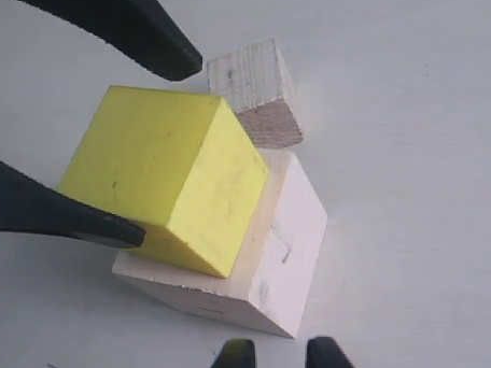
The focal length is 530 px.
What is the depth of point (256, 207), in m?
0.262
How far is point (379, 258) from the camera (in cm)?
31.5
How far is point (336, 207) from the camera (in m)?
0.339
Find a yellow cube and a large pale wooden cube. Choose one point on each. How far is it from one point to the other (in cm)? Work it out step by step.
Yellow cube: at (166, 159), depth ~ 21.3 cm
Large pale wooden cube: at (265, 293), depth ~ 26.1 cm
Offset in the image plane ~ 7.1 cm
Depth offset = 26.1 - 21.3 = 4.8 cm
Total distance = sqrt(offset in the image plane**2 + depth offset**2) = sqrt(7.1**2 + 4.8**2) = 8.6 cm
